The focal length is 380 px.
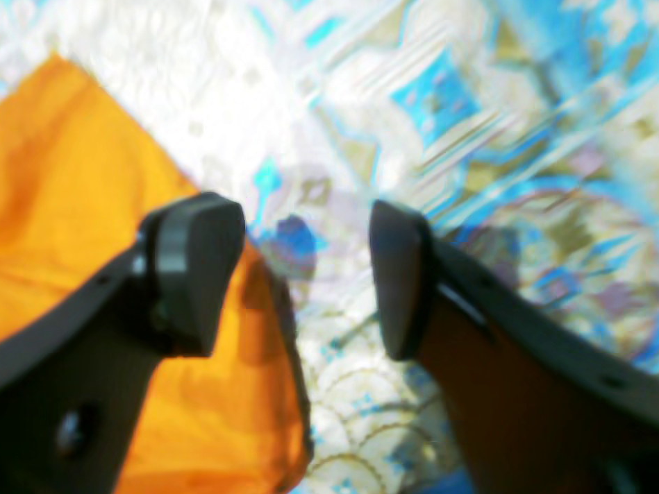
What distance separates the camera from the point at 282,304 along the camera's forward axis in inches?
6.46

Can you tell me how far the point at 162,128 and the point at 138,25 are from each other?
4.5cm

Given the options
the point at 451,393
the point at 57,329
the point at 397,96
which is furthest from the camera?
the point at 397,96

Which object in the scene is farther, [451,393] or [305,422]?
[305,422]

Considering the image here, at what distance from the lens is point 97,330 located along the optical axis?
0.211 ft

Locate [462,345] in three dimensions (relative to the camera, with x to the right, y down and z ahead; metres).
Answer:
(0.026, 0.020, 0.079)

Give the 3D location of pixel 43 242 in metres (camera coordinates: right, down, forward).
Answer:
(-0.132, -0.002, 0.162)

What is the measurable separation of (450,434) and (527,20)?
0.172 meters

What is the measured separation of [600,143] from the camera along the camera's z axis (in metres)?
0.166

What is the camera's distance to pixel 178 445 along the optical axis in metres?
0.166

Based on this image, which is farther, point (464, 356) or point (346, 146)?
point (346, 146)

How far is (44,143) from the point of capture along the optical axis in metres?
0.156

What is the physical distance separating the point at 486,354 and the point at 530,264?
11.2cm

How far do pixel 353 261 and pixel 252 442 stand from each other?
3.65 inches

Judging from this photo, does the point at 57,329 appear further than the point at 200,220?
No

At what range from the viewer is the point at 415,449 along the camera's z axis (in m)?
0.167

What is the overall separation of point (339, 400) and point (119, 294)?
0.120 metres

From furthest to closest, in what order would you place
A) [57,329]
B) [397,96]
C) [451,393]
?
[397,96] > [451,393] > [57,329]

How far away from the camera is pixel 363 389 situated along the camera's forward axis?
0.166 metres

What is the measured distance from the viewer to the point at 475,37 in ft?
0.533

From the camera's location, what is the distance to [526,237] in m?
0.168

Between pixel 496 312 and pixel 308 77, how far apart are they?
126 millimetres

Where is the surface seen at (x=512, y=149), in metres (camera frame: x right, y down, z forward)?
(0.074, -0.040, 0.164)
